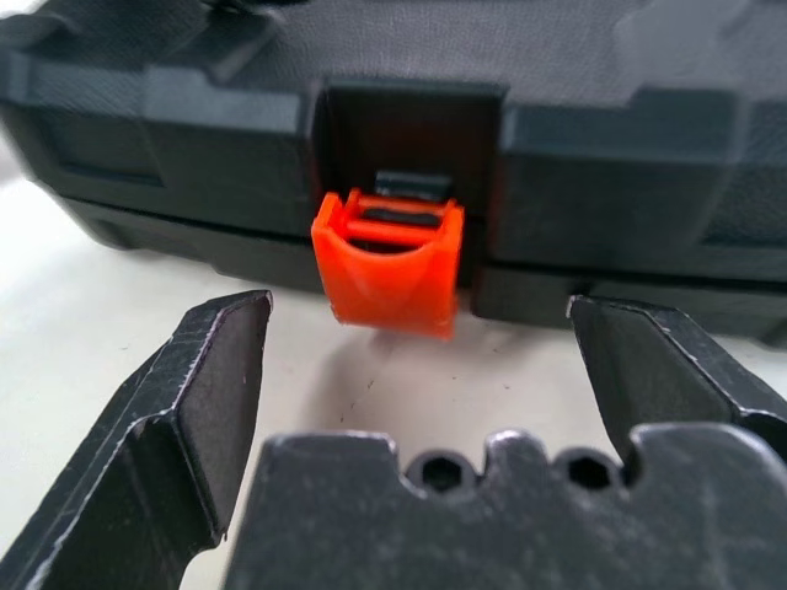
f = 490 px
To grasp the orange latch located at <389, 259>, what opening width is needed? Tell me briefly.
My estimate is 1.0 inches.
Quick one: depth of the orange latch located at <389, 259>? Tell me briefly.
Looks like 3.4 inches.
